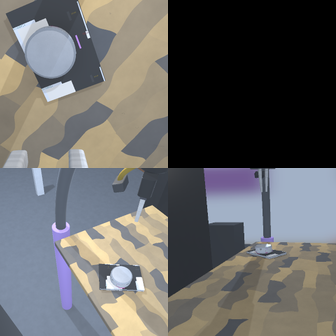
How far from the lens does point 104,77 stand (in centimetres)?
41.2

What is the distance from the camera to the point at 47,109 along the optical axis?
425mm

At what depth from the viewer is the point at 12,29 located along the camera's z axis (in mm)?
364

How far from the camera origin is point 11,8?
353 mm

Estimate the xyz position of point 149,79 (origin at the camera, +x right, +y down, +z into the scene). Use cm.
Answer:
(12.8, -1.0, 42.1)

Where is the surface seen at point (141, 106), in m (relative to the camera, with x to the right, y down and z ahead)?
(0.121, 0.048, 0.442)

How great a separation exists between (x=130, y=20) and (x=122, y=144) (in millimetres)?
266

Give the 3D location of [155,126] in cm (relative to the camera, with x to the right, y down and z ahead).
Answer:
(15.6, 9.3, 46.3)

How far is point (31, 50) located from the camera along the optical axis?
335 millimetres

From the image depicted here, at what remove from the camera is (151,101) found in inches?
17.32

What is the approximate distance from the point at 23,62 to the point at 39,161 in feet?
0.773

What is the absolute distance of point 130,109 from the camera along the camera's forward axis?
442 mm

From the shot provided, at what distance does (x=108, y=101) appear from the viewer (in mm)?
431

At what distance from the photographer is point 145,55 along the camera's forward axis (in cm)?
40.4
